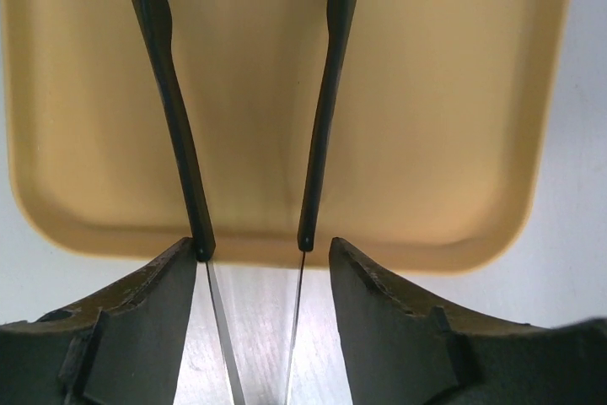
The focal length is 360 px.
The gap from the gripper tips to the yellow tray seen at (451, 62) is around 113mm.
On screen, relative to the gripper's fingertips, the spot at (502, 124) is higher.
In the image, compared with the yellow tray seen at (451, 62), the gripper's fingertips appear lower.
